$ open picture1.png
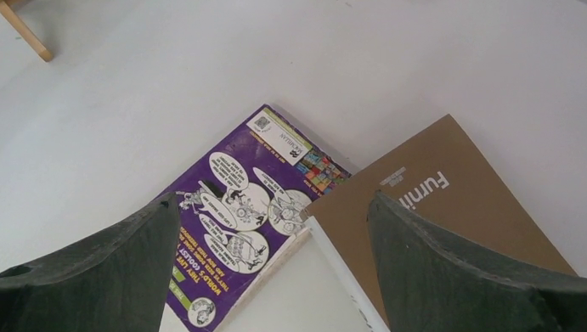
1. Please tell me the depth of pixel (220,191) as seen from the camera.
approx. 35 centimeters
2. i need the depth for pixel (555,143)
approx. 39 centimeters
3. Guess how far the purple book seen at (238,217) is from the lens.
approx. 34 centimeters
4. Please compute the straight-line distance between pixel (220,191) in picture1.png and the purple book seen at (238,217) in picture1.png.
approx. 3 centimeters
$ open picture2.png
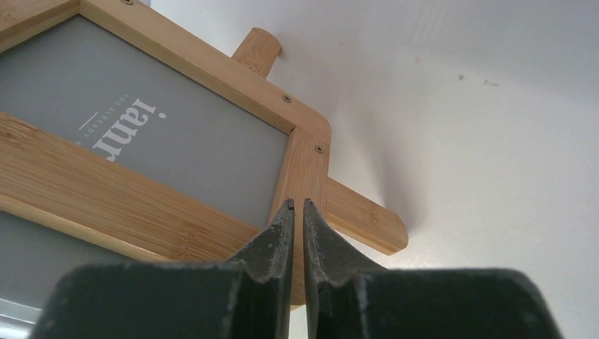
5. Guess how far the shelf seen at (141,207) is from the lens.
approx. 12 centimeters
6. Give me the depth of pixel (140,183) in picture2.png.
approx. 13 centimeters
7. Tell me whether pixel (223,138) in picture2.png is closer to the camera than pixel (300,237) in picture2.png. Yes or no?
no
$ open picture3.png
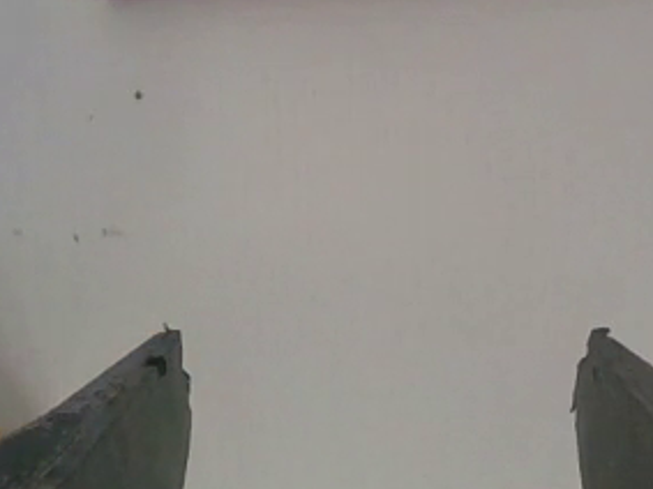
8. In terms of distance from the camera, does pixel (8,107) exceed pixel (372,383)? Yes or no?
yes
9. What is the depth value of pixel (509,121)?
approx. 28 centimeters
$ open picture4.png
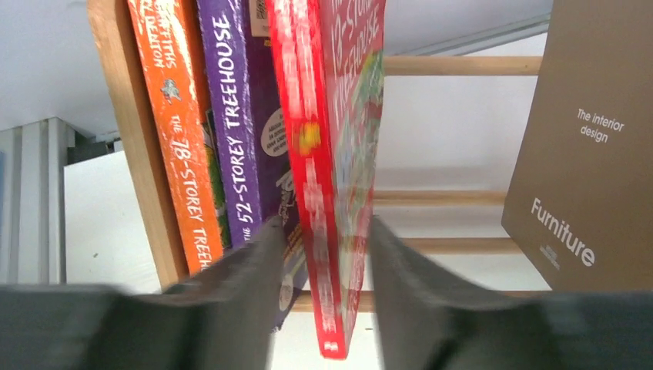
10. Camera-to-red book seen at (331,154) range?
approx. 12 centimeters
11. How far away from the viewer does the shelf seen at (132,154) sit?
approx. 15 centimeters
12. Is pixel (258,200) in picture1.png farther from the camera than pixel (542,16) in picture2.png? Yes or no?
yes
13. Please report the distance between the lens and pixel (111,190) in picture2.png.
approx. 12 centimeters
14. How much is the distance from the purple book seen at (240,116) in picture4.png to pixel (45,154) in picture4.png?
approx. 37 centimeters
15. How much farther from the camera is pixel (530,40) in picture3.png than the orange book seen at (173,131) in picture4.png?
13 centimeters
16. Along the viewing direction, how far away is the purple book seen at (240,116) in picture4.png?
approx. 15 centimeters
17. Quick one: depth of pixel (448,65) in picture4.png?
approx. 26 centimeters
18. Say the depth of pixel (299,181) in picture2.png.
approx. 18 centimeters
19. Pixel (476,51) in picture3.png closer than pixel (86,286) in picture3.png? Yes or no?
yes
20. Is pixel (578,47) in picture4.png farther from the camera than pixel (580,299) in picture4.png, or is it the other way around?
pixel (578,47) in picture4.png
